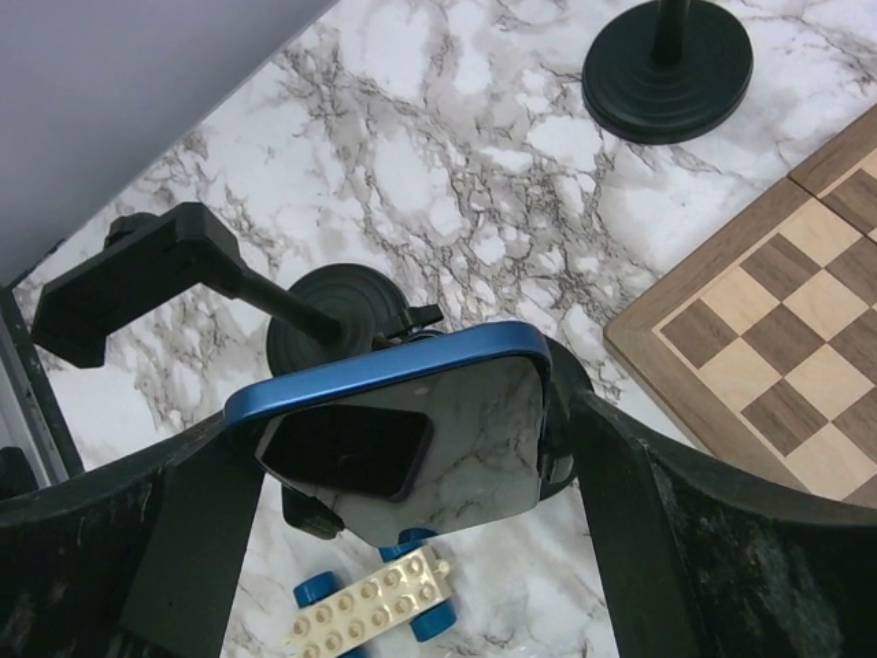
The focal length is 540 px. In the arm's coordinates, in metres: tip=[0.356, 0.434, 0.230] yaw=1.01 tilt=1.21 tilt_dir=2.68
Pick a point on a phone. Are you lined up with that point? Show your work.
Phone: at (439, 427)
Spot straight below the gripper: (420, 403)
Gap right in the picture ≈ 0.009 m
Gap up in the picture ≈ -0.009 m
Picture right, in the arm's axes = (cos(yaw), sin(yaw)) = (cos(1.01), sin(1.01)) = (0.532, 0.847)
Picture up, in the arm's axes = (-sin(yaw), cos(yaw)) = (-0.847, 0.532)
Move = gap right * picture right + gap up * picture up = 0.009 * (0.532, 0.847) + (-0.009) * (-0.847, 0.532) = (0.012, 0.003) m
Target = tip + move = (0.356, 0.434) + (0.012, 0.003) = (0.368, 0.437) m
Distance to move = sqrt(0.012^2 + 0.003^2) = 0.012 m
Lined up (within 0.02 m)? 0.012 < 0.02, so yes
